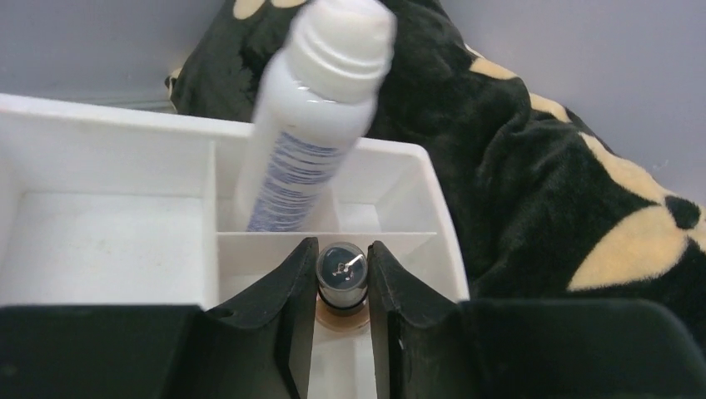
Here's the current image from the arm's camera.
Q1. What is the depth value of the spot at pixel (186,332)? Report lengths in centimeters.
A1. The depth is 3.7 cm.

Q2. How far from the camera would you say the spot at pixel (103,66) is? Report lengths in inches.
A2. The spot at pixel (103,66) sits about 18.8 in away.

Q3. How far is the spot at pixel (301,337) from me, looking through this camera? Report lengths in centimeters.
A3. Around 9.7 cm.

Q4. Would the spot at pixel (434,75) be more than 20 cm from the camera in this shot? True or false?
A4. True

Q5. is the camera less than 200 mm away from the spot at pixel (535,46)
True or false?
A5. False

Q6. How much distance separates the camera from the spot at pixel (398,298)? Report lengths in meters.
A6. Its depth is about 0.085 m.

